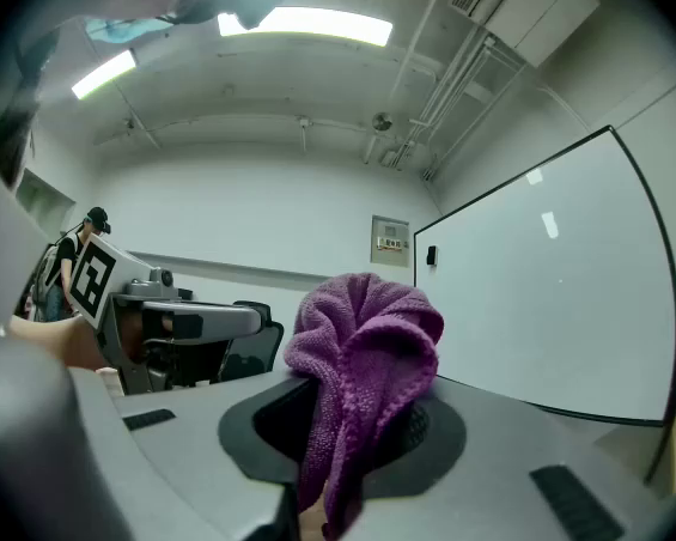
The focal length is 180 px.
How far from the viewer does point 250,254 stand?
5.486ft

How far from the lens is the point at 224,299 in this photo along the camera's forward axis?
1598 millimetres

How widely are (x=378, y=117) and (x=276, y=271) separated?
1777mm

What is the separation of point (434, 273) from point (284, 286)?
4.368 ft

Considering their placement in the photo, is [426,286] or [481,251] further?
[426,286]

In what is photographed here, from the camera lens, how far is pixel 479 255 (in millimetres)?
688

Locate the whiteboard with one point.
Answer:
(567,312)

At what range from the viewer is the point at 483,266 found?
0.659 meters

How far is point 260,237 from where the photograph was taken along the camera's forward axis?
1721 millimetres

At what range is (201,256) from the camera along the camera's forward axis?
159.2 centimetres

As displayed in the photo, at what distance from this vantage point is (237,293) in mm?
1630

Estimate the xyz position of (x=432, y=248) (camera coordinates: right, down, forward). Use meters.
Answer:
(0.551, -0.133, 0.968)

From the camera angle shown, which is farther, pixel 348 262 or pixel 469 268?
pixel 348 262

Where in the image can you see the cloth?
(358, 372)

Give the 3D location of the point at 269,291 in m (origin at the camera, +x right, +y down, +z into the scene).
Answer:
(-0.661, 0.199, 1.685)

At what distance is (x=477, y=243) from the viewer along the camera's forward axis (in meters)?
0.703

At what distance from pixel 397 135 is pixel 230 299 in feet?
8.344

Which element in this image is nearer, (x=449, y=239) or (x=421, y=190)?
(x=449, y=239)

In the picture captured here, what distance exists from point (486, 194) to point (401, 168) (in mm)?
1802
